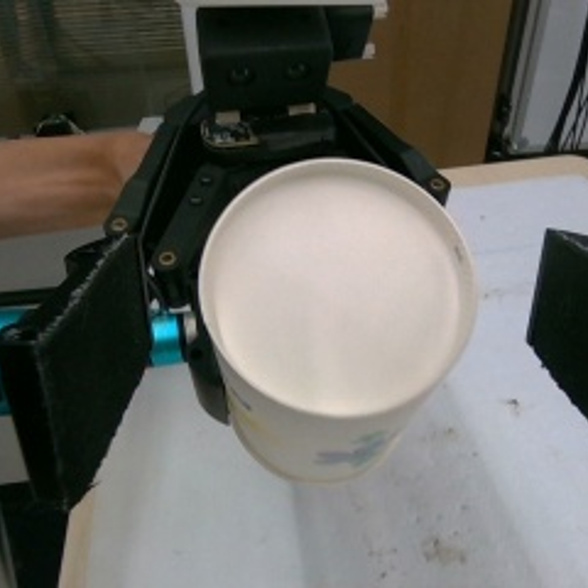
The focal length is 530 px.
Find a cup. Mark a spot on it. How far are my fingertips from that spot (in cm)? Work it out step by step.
Where the fingertips would meet: at (340, 324), depth ≈ 11.2 cm
Cup: at (336, 280), depth ≈ 11.8 cm
Forward = object depth - fingertip depth = 11.8 - 11.2 = 0.6 cm
Right of the fingertips ≈ 0.0 cm
Down from the fingertips ≈ -0.9 cm
Total distance = sqrt(forward^2 + right^2 + down^2) = sqrt(0.6^2 + 0.0^2 + (-0.9)^2) = 1.1 cm
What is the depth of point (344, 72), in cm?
174.1
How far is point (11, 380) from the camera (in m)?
0.069
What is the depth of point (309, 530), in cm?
27.4
